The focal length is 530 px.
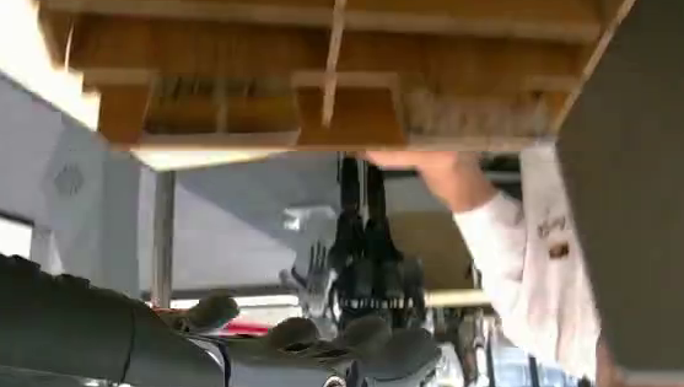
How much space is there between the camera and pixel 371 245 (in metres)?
2.236

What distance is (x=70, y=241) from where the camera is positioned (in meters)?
1.335

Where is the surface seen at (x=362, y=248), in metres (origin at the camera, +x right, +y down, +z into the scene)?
(0.079, 0.226, 2.193)

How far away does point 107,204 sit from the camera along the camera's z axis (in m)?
1.374

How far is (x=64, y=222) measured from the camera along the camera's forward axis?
4.443 feet

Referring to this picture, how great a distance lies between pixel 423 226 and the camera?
312.5 centimetres

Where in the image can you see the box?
(343, 19)

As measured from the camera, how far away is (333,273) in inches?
81.92

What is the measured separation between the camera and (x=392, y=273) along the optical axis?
2245 mm

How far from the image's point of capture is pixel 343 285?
2.108 m

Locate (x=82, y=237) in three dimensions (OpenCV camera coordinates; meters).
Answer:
(-0.676, 0.115, 1.329)
